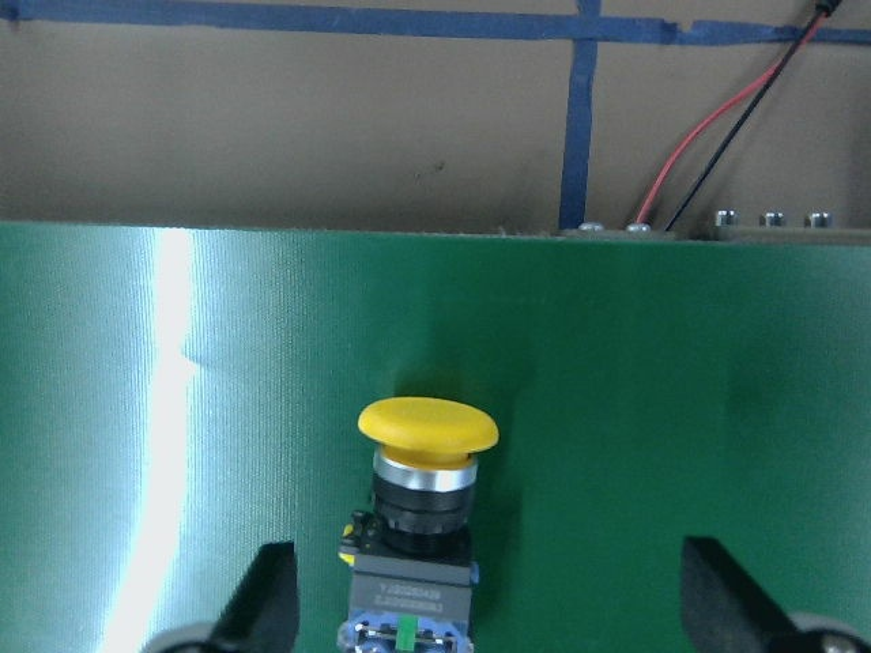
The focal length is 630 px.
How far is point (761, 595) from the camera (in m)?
0.118
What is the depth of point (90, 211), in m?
0.265
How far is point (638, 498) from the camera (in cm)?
19.6
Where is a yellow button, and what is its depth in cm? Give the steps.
Position in the image: (425, 431)
Edges: (364, 433), (497, 433)
Apparent size = 497 - 364 = 133 px
Real size ~ 3.9 cm
Distance from the camera = focal length * real size / apparent size = 630 * 3.9 / 133 = 18.5 cm
